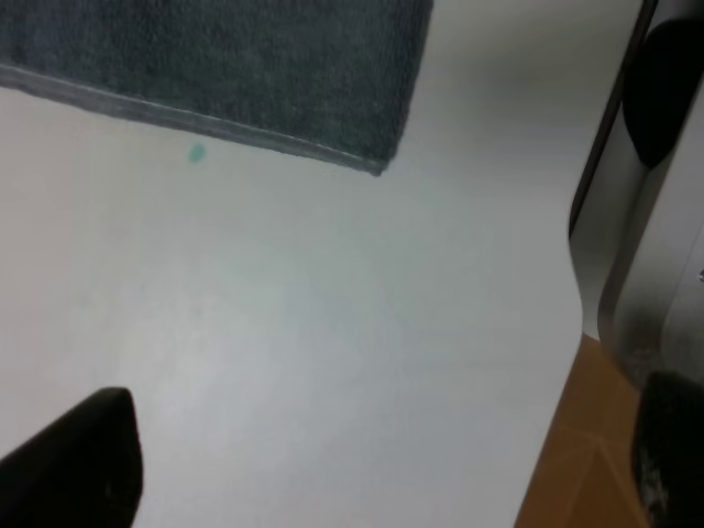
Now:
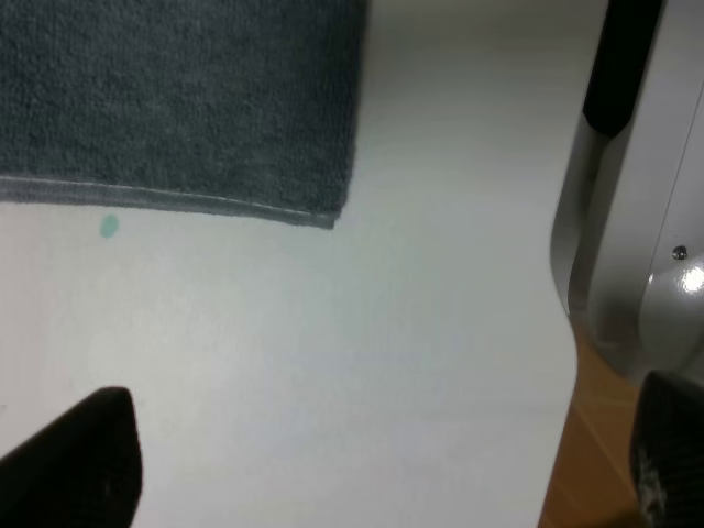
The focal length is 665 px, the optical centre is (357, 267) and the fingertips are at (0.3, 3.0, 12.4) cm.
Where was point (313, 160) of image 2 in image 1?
[371, 113]
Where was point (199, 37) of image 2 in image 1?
[292, 2]
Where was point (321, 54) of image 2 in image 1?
[389, 25]
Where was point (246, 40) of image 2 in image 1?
[329, 8]
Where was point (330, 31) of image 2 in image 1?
[399, 6]
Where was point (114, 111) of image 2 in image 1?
[216, 55]
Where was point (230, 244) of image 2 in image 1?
[294, 182]
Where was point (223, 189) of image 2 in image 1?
[294, 130]
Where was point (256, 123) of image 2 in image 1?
[328, 78]
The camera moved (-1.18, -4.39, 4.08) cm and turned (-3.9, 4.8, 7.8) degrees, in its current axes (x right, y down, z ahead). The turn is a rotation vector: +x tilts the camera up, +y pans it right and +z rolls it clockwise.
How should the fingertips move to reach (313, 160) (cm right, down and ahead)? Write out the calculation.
In image 1: (371, 113)
Lens distortion: small
With the camera's turn undone = (371, 113) rotated by (3.9, -4.8, -7.8) degrees = (290, 67)
Disparity in y = 67 - 160 = -93 px
Pixels from centre = 67 - 267 = -200 px
Depth = (focal length * move down - pixels from centre * move ahead) / disparity = (665 * (-4.39) - (-200) * 4.08) / (-93) = (-2919.35 - (-816)) / (-93) = -2103.35 / (-93) = 22.6 cm
Right of the camera = (x - centre x) * depth / focal length = (313 - 357) * 22.6 / 665 = -1.5 cm
Down from the camera = (y - centre y) * depth / focal length = (160 - 267) * 22.6 / 665 = -3.6 cm
Offset = (right, down, depth) - fingertips = (-1.5, -3.6, 22.6) - (0.3, 3.0, 12.4) = (-1.8, -6.6, 10.2) cm
Is that point where the fingertips would close? no
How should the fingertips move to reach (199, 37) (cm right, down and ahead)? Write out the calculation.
In image 1: (292, 2)
Lens distortion: small
With the camera's turn undone = (292, 2) rotated by (3.9, -4.8, -7.8) degrees = (192, -40)
Disparity in y = -40 - 37 = -77 px
Pixels from centre = -40 - 267 = -307 px
Depth = (focal length * move down - pixels from centre * move ahead) / disparity = (665 * (-4.39) - (-307) * 4.08) / (-77) = (-2919.35 - (-1252.56)) / (-77) = -1666.79 / (-77) = 21.6 cm
Right of the camera = (x - centre x) * depth / focal length = (199 - 357) * 21.6 / 665 = -5.1 cm
Down from the camera = (y - centre y) * depth / focal length = (37 - 267) * 21.6 / 665 = -7.5 cm
Offset = (right, down, depth) - fingertips = (-5.1, -7.5, 21.6) - (0.3, 3.0, 12.4) = (-5.4, -10.5, 9.2) cm
Is that point where the fingertips would close? no
